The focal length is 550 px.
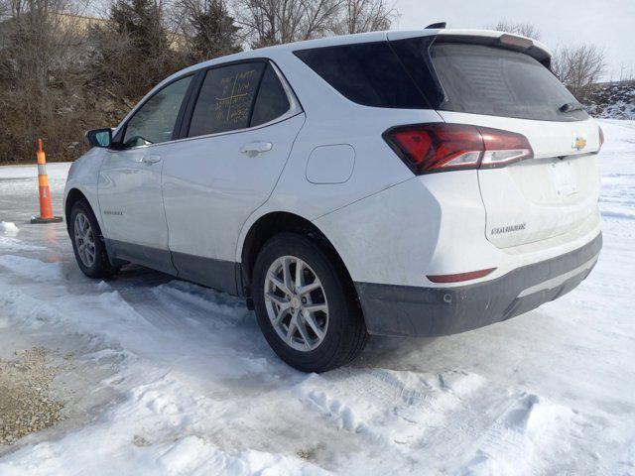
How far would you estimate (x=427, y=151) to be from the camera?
2354 millimetres

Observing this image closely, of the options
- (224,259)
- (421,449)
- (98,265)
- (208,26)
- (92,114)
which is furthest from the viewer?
(208,26)

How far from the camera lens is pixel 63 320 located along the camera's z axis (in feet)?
12.3

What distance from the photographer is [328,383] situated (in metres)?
2.83

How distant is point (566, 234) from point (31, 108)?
2825cm

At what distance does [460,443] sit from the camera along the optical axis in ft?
7.49

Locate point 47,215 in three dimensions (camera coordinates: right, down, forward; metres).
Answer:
(-4.14, -0.34, 8.38)

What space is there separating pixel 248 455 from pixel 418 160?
55.7 inches

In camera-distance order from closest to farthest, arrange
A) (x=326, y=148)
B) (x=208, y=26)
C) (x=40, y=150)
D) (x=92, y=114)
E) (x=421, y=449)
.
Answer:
(x=421, y=449) → (x=326, y=148) → (x=40, y=150) → (x=92, y=114) → (x=208, y=26)

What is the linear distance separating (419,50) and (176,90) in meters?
2.16

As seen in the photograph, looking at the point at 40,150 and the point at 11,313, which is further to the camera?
the point at 40,150

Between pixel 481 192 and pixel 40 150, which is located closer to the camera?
pixel 481 192

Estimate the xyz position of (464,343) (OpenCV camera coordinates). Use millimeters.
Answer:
(889, 637, 3299)

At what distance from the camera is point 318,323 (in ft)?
9.63

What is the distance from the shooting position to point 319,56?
2982 millimetres

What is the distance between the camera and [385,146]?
2.45 meters

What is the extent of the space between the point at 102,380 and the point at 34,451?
25.8 inches

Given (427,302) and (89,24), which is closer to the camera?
(427,302)

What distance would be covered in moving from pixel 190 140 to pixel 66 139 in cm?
2514

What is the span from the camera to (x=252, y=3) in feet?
115

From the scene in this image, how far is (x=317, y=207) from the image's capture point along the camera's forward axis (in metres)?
2.69

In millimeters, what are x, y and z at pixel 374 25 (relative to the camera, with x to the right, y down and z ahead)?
(3712, -13849, 35594)

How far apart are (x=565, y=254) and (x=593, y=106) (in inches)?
1980
